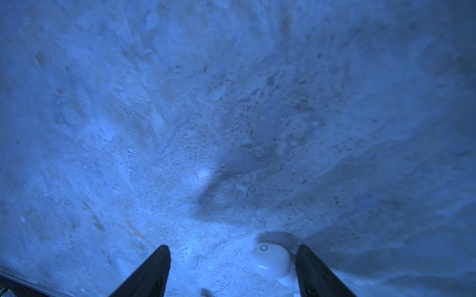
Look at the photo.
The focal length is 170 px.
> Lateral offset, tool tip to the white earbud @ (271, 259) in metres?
right 0.025
